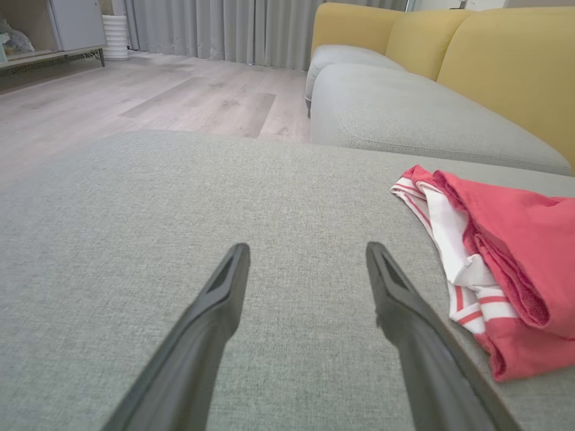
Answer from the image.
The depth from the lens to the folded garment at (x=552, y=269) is 156 mm.
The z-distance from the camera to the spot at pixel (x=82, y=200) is 255 mm.
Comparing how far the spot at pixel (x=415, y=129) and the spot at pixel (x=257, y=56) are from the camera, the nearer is the spot at pixel (x=415, y=129).
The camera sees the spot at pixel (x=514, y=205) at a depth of 211 mm.
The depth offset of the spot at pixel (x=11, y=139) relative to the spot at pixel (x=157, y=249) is 1005 mm.
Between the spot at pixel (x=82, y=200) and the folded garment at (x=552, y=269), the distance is 346 mm.
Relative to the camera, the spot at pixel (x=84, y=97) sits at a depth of 1770 mm.
